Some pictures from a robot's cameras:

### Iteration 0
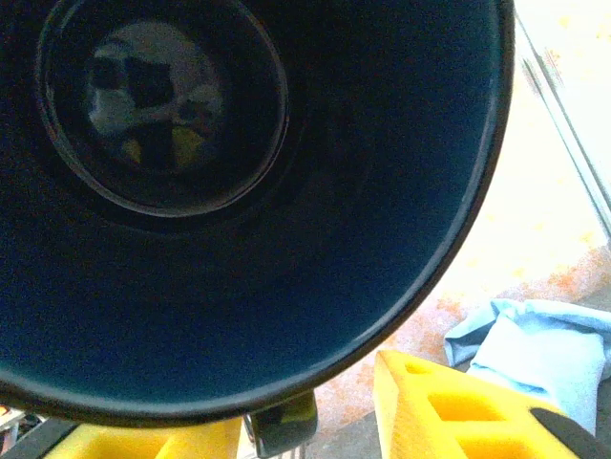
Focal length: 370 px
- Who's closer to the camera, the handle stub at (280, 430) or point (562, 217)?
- the handle stub at (280, 430)
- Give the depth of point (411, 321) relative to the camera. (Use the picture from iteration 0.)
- 74.2 cm

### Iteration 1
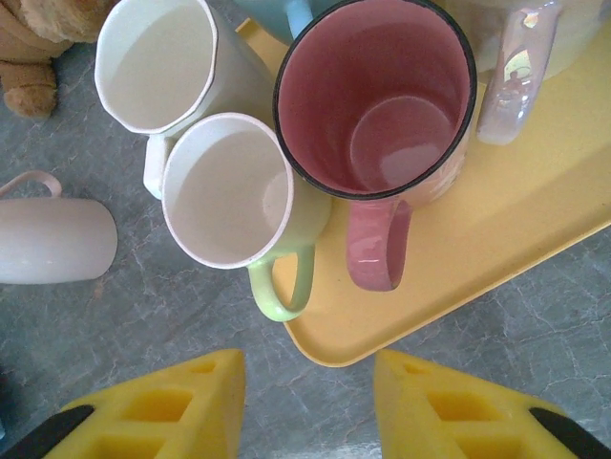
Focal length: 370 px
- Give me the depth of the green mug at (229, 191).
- 25.5 cm
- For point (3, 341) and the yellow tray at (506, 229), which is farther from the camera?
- point (3, 341)

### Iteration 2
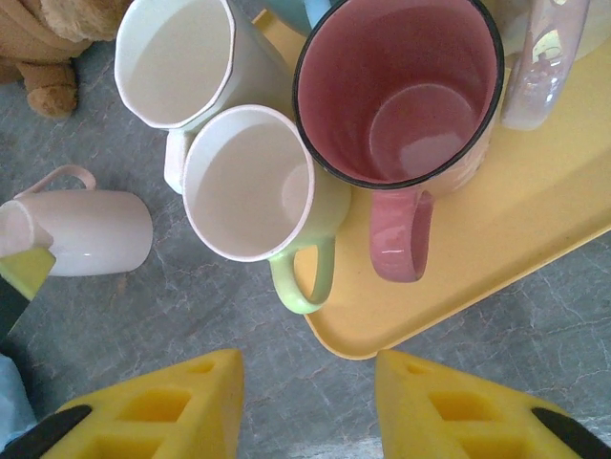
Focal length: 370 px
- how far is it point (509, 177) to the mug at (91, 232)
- 33.6 cm
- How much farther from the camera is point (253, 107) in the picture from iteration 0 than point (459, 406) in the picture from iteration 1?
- 4.4 cm

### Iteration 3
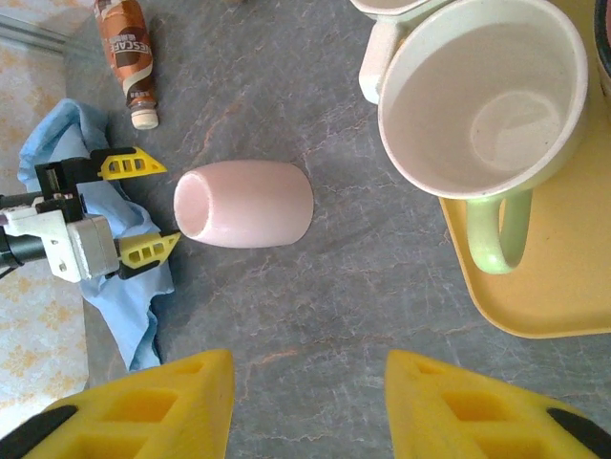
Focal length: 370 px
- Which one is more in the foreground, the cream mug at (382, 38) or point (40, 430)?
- point (40, 430)
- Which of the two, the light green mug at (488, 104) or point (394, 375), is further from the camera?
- the light green mug at (488, 104)
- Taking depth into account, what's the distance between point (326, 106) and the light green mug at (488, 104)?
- 14.0 cm

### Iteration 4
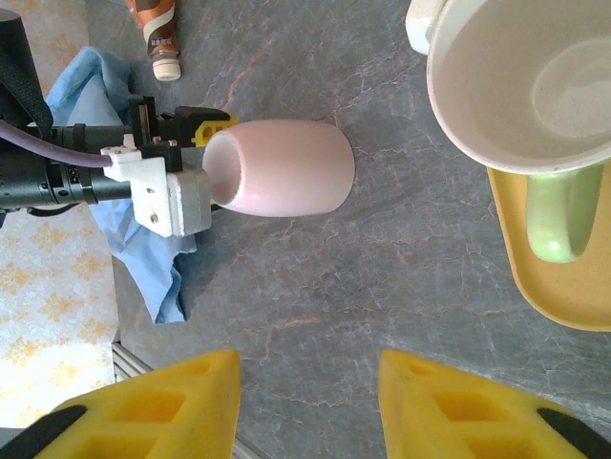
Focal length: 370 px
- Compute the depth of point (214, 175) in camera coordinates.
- 27.9 cm

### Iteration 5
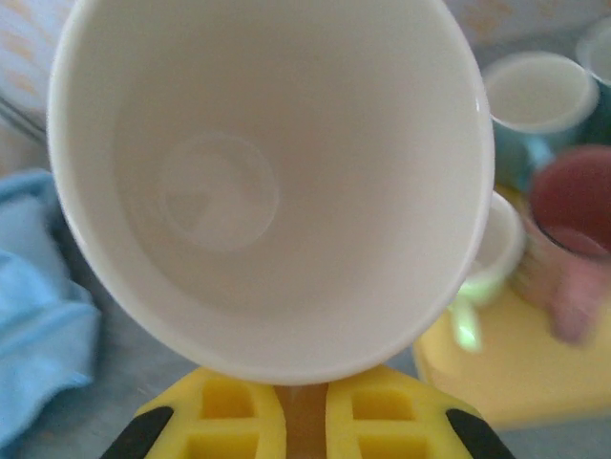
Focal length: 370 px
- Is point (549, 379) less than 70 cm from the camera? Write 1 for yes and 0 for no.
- 1
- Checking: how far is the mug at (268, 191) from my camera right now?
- 12.6 cm
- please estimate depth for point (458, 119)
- 7.6 cm
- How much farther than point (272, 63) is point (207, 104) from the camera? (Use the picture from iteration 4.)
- 8.6 cm
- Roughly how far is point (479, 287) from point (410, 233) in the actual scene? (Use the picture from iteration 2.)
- 11.7 cm
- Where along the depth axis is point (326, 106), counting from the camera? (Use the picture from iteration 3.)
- 32.9 cm
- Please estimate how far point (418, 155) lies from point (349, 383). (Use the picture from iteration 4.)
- 21.3 cm
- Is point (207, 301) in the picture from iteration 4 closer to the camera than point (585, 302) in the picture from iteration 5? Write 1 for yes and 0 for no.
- 0
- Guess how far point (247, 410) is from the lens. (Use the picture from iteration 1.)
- 31.3 cm
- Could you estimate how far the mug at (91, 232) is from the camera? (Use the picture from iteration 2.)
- 32.8 cm
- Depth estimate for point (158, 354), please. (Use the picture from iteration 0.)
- 6.7 cm
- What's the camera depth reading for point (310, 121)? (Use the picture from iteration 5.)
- 11.1 cm
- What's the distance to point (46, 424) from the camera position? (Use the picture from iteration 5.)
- 42.5 cm
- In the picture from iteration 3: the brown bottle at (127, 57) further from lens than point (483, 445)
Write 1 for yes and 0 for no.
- 1
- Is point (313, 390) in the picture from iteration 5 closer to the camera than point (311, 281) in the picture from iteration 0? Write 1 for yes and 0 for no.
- 1
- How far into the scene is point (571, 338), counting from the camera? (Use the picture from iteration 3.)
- 22.3 cm
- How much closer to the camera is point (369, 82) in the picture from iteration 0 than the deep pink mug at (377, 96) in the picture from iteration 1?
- 15.0 cm
